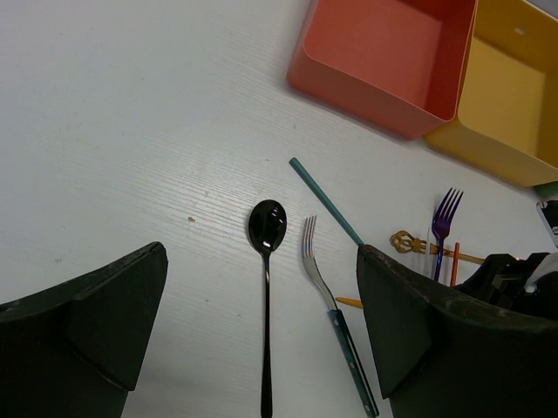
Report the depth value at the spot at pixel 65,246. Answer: around 30.2cm
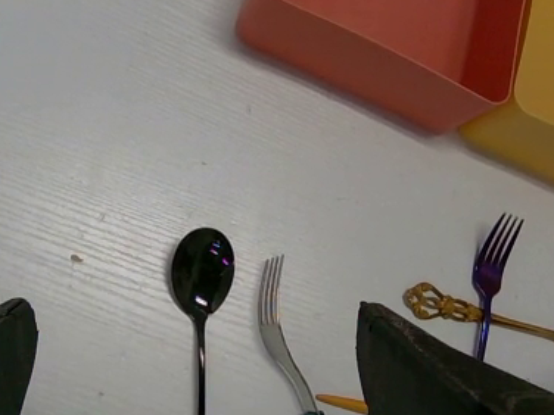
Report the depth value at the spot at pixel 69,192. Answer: around 33.6cm
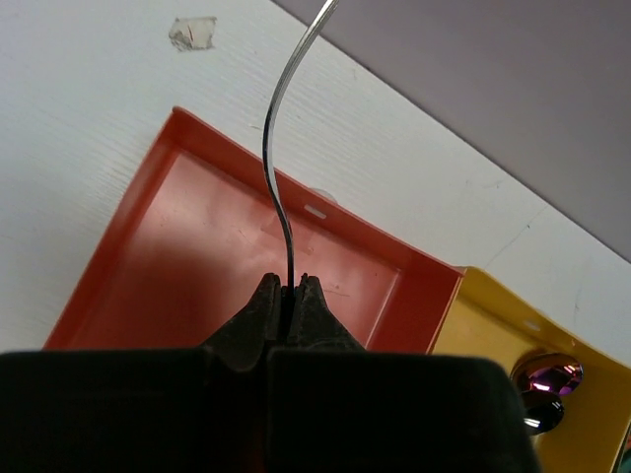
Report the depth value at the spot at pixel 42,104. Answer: around 21.6cm
